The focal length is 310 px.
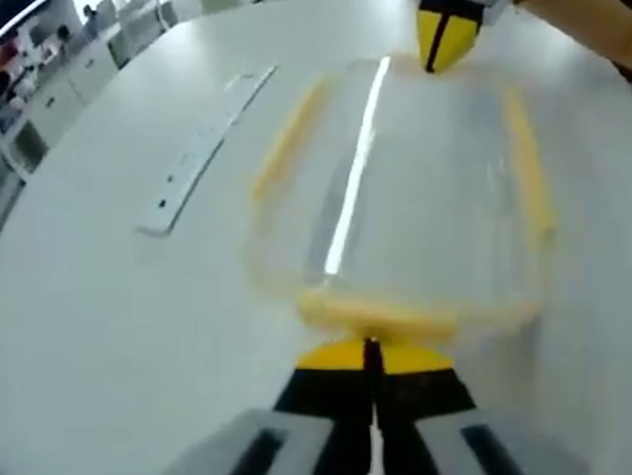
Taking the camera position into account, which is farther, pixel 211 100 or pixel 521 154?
pixel 211 100

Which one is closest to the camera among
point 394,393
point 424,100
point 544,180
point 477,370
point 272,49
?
point 394,393

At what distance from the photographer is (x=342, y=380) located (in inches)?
3.15

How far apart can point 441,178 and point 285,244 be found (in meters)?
0.14

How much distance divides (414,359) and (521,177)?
20.7cm

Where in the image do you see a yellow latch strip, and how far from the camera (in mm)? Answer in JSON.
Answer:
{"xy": [288, 139], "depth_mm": 298}

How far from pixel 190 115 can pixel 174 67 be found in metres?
0.26

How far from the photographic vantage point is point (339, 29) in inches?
17.36

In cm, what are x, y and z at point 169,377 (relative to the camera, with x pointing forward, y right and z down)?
(19.5, -11.3, 10.7)

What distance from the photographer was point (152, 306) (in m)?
0.23

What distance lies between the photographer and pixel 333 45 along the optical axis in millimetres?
403

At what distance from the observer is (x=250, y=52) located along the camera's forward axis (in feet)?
1.49

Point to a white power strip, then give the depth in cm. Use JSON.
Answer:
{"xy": [195, 151], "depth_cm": 32.4}

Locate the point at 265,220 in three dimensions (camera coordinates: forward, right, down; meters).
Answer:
(0.249, -0.042, -0.013)

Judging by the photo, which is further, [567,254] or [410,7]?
[410,7]

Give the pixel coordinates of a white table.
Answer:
(88, 326)

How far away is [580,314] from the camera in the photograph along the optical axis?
0.14 meters

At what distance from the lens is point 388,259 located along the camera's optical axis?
20.6 centimetres

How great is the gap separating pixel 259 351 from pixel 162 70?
0.63 m

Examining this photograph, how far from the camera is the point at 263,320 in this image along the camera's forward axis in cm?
20.4

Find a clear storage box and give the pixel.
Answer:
[394,183]
